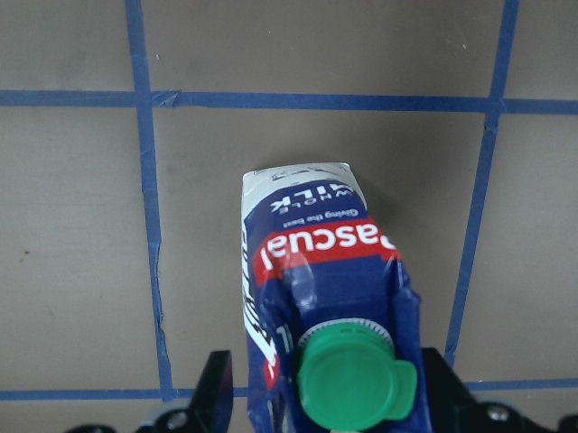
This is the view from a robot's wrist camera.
How much distance separates the camera from the spot at x=155, y=320? Give it in centimetres.
33 cm

camera to the spot at x=483, y=266 distance pls
Give it in centimetres.
33 cm

what depth is the spot at x=434, y=370 at
Give it in centimetres.
13 cm

Estimate how far from the lens the spot at x=461, y=83 is. Give it in centimetres.
28 cm

Estimate the camera's range to the spot at x=524, y=232. Give it in centimetres.
32 cm

From this vantage point, how far off is the spot at x=98, y=195? Give it in centimetres.
30 cm

How far does the spot at x=212, y=232 lie from the point of view of this shot? Give it in centimetres.
31 cm

